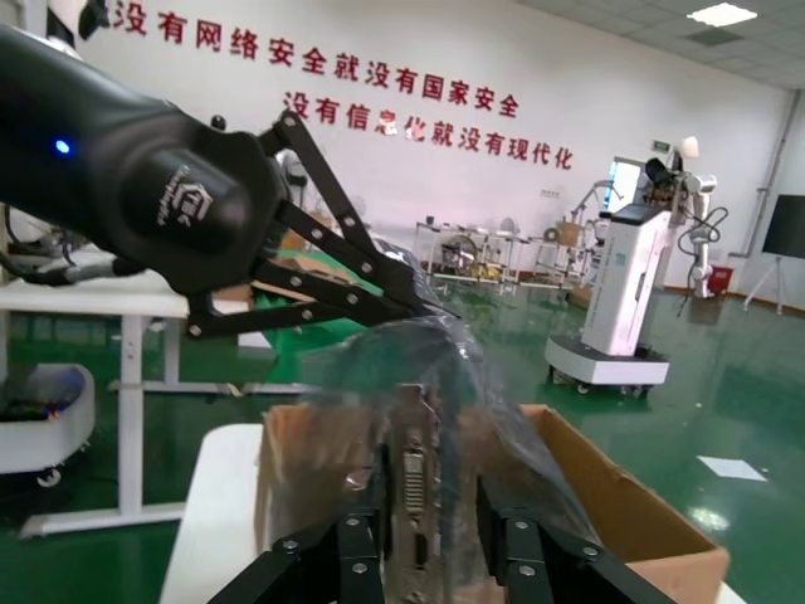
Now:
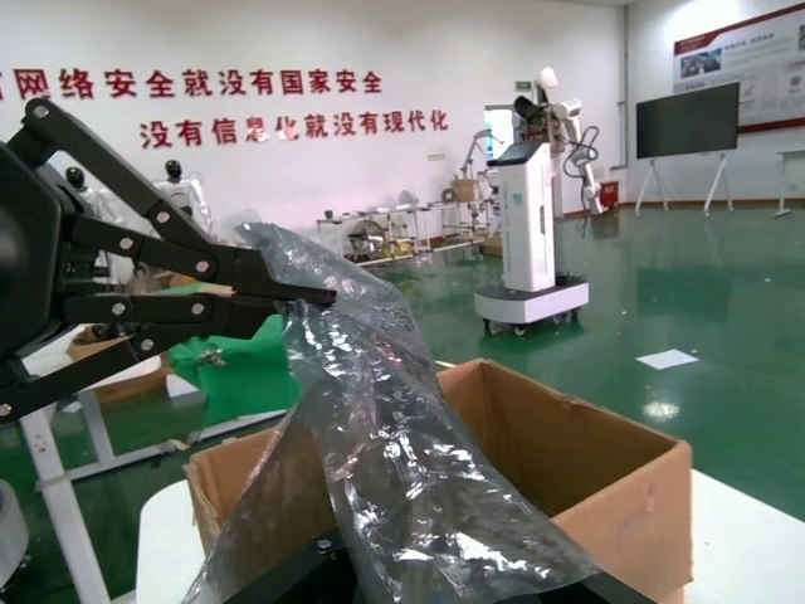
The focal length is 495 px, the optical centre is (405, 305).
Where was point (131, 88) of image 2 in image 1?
[288, 58]
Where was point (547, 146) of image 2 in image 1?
[668, 215]
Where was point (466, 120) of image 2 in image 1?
[590, 165]
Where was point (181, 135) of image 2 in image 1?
[319, 110]
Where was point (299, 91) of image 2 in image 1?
[438, 97]
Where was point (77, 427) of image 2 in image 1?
[154, 344]
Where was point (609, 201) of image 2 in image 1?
[717, 287]
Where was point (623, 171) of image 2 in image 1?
[742, 260]
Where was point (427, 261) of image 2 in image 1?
[510, 292]
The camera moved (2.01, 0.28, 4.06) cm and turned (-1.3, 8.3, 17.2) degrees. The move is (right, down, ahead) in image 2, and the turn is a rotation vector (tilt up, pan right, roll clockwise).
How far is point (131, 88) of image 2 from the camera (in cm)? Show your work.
In image 1: (288, 58)
Lens distortion: small
Corrected for the turn = (288, 58) rotated by (1.3, -8.3, -17.2) degrees = (132, 89)
Disparity in x = 132 − 131 = 1 px, too small to triangulate
Depth ≈ 520.8 cm
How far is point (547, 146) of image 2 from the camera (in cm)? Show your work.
In image 1: (668, 215)
Lens distortion: small
Corrected for the turn = (668, 215) rotated by (1.3, -8.3, -17.2) degrees = (547, 149)
Disparity in y = 149 − 146 = 3 px, too small to triangulate
Depth ≈ 309.0 cm
